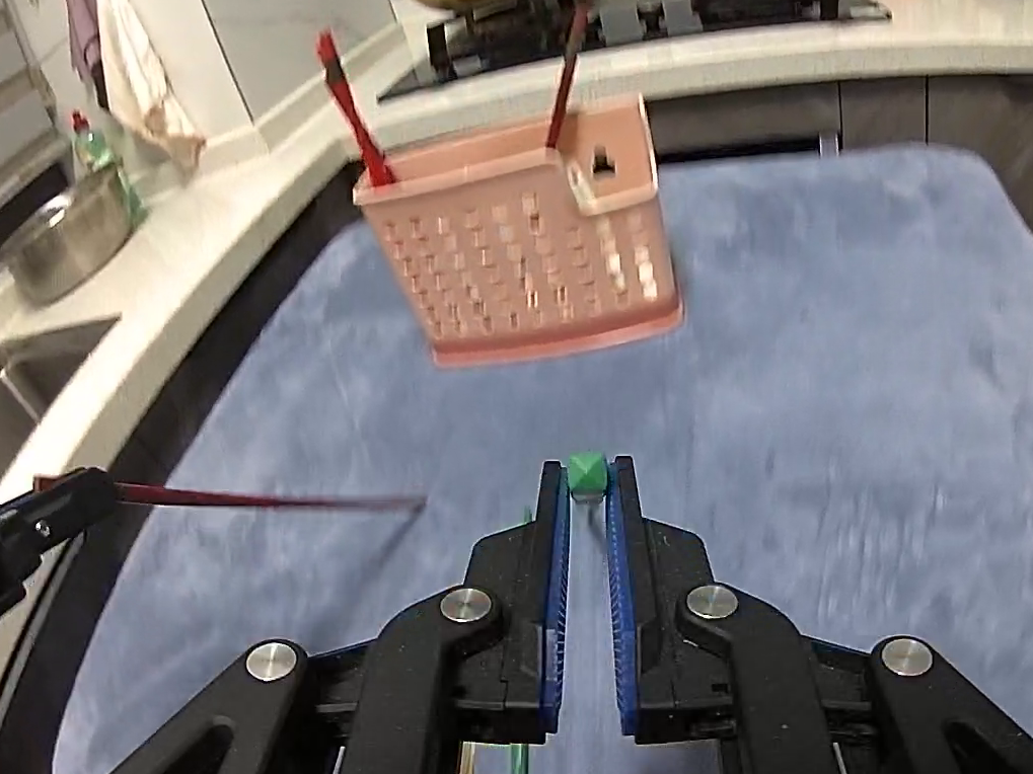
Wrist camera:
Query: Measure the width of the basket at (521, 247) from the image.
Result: Best guess: 7.0 in.
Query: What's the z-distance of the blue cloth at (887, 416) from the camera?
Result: The depth is 12.9 in.
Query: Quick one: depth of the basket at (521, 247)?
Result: That's 15.2 in.
